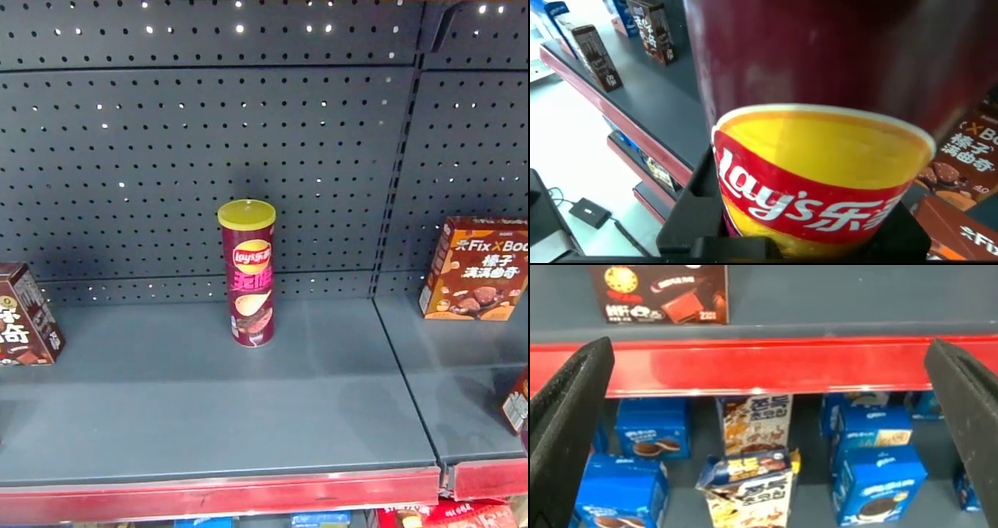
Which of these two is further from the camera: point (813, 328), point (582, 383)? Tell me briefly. point (813, 328)
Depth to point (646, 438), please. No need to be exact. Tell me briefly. 66 centimetres, roughly.
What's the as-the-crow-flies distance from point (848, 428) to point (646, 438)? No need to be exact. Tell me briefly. I'd say 32 centimetres.
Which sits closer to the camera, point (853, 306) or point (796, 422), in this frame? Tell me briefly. Looks like point (853, 306).
